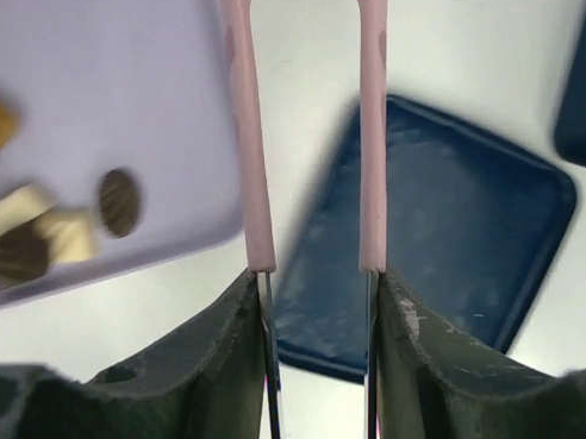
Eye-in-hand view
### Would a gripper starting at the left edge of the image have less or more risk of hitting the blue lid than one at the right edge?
less

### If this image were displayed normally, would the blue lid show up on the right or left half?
right

